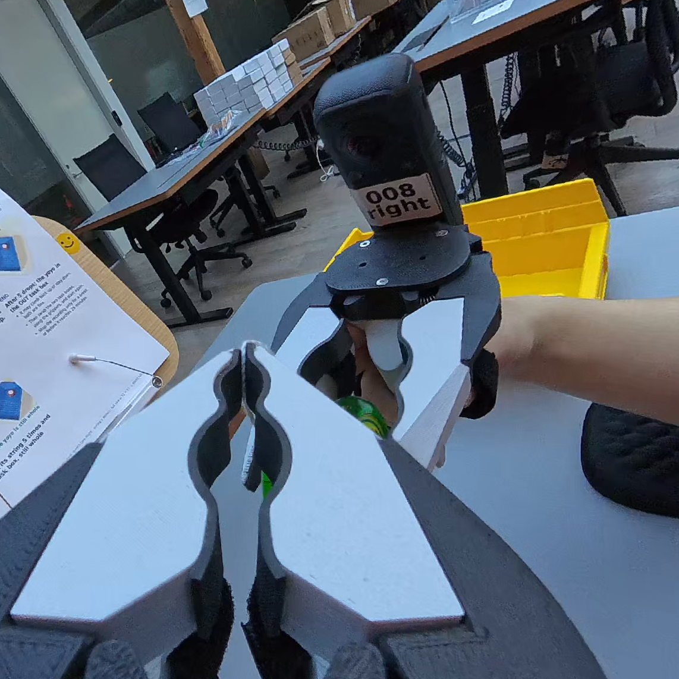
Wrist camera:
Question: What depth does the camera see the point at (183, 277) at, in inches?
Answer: About 137.5 inches

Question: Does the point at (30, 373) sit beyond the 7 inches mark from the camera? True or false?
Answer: True

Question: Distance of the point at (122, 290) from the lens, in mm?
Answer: About 521 millimetres

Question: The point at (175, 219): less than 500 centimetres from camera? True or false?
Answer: True

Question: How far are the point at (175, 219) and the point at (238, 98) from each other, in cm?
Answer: About 86.3 centimetres

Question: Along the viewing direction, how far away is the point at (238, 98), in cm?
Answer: About 317.1 centimetres

